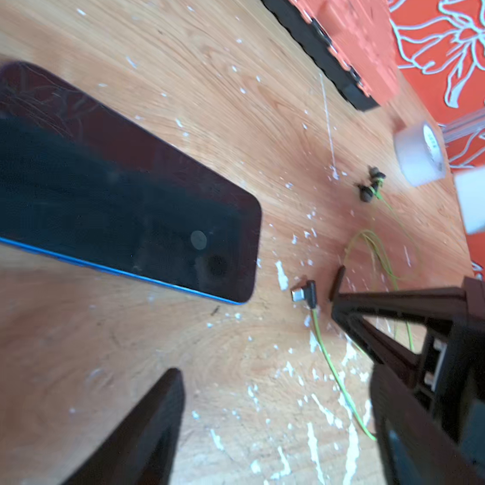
Looking down the gripper's axis, the fingertips are behind the phone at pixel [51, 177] by 2 inches.
As shown by the wrist cam, the gripper reaches the phone in aim by moving up.
Measured sideways from the fingers, the position of the phone is 4 inches left.
